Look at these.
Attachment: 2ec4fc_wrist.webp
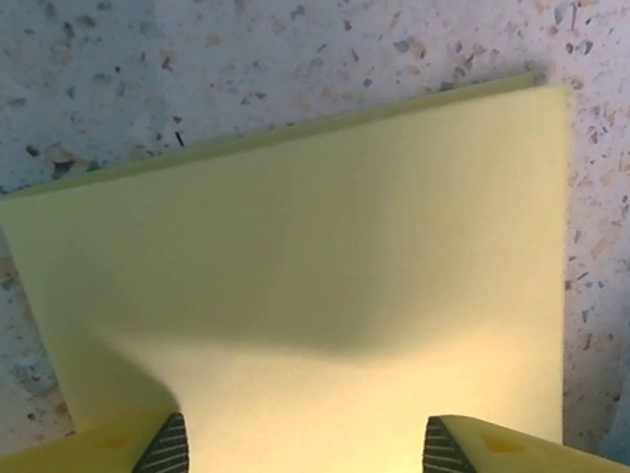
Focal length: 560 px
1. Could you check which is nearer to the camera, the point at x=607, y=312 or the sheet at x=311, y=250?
That's the sheet at x=311, y=250.
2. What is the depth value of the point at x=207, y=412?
I'd estimate 9.7 cm.
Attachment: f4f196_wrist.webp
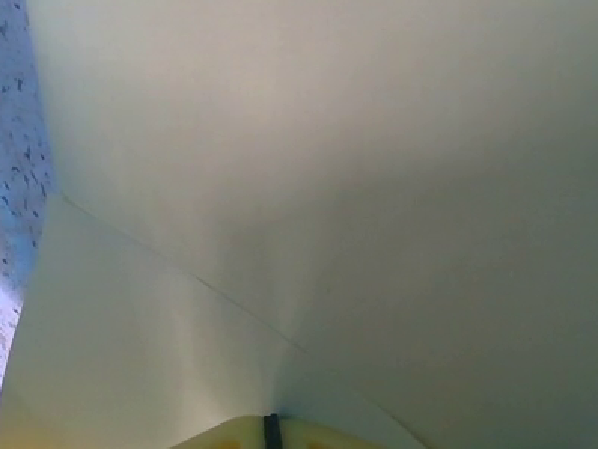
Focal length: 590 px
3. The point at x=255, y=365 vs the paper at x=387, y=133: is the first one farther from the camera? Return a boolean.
True
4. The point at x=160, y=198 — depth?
Somewhere near 8.9 cm.
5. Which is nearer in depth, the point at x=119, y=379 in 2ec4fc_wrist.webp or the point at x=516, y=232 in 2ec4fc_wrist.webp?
The point at x=119, y=379 in 2ec4fc_wrist.webp is the nearer one.
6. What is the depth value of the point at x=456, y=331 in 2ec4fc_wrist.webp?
I'd estimate 11.6 cm.
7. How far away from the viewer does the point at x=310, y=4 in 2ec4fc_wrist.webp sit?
Roughly 8.3 cm from the viewpoint.
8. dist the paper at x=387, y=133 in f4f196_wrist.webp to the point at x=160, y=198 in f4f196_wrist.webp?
About 4.2 cm, straight-line.
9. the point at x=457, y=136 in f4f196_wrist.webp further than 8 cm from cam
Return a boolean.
False
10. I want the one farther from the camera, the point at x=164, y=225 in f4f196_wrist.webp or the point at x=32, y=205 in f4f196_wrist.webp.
The point at x=32, y=205 in f4f196_wrist.webp, by depth.
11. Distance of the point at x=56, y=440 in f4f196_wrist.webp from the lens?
Looks like 13.5 cm.
